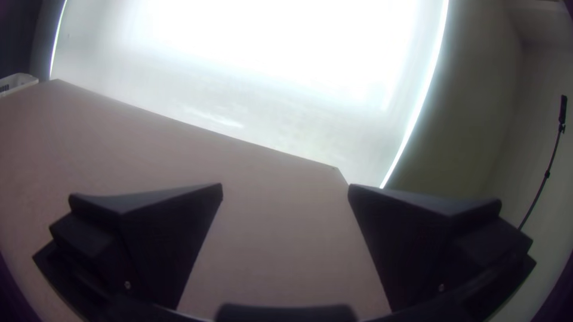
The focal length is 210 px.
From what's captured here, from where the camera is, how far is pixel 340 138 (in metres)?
0.70

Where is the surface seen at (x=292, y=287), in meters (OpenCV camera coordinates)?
(0.007, 0.177, 0.192)

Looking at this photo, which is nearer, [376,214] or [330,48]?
[376,214]

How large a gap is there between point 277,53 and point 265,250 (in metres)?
0.54

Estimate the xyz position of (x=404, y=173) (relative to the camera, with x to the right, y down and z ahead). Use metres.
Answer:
(0.478, 0.151, 0.725)

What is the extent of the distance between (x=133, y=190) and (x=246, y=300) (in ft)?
0.71

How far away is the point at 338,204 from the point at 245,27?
55.7cm

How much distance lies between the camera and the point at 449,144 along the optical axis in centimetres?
56.8

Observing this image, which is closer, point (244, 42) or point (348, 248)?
point (348, 248)

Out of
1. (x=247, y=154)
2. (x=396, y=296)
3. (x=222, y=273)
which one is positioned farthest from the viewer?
(x=247, y=154)

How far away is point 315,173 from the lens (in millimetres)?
513

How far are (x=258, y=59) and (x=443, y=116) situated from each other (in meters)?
0.69

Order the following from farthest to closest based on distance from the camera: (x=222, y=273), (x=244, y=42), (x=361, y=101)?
(x=361, y=101) > (x=244, y=42) > (x=222, y=273)

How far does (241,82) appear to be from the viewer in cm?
61.6

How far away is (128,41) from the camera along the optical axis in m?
0.53

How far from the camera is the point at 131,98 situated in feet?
1.95

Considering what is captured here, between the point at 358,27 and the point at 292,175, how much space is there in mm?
513

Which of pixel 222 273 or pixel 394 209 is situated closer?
pixel 394 209

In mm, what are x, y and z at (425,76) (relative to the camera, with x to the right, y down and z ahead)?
(538, -237, 642)

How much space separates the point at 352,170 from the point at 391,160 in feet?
0.57

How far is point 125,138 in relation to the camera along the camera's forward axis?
1.112 feet

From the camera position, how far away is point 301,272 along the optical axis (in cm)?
21.8

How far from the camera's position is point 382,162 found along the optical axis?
743mm
